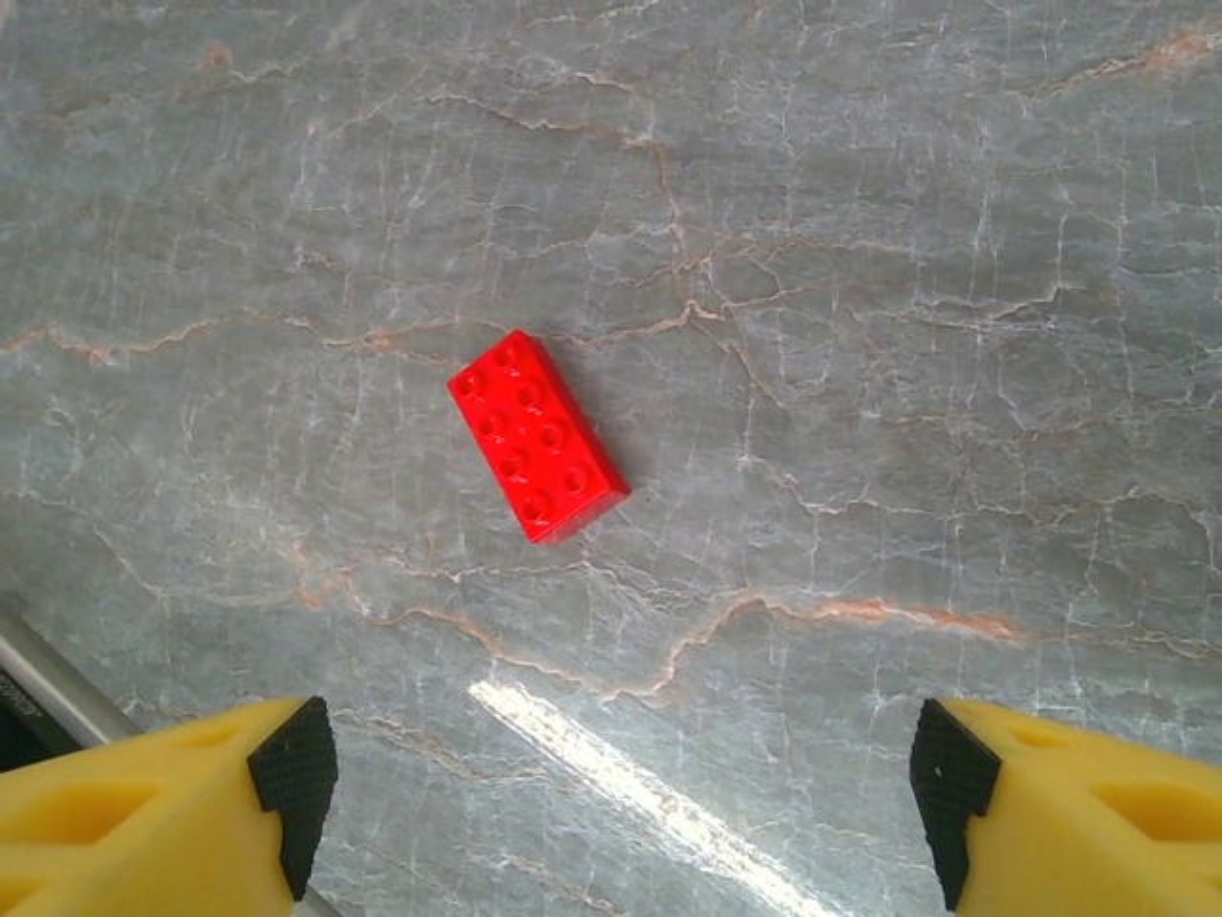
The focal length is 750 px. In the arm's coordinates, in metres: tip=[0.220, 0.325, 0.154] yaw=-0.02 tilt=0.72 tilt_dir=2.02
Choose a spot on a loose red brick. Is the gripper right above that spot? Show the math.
Loose red brick: at (537, 436)
Spot straight below the gripper: (794, 648)
Gap right in the picture ≈ -0.074 m
Gap up in the picture ≈ 0.065 m
Picture right, in the arm's axes = (cos(yaw), sin(yaw)) = (cos(-0.02), sin(-0.02)) = (1.000, -0.020)
Picture up, in the arm's axes = (-sin(yaw), cos(yaw)) = (0.020, 1.000)
Move = gap right * picture right + gap up * picture up = -0.074 * (1.000, -0.020) + 0.065 * (0.020, 1.000) = (-0.073, 0.066) m
New position = tip + move = (0.220, 0.325) + (-0.073, 0.066) = (0.147, 0.391) m
Length of the move = sqrt((-0.073)^2 + 0.066^2) = 0.098 m
Lined up (within 0.02 m)? 0.098 >= 0.02, so no
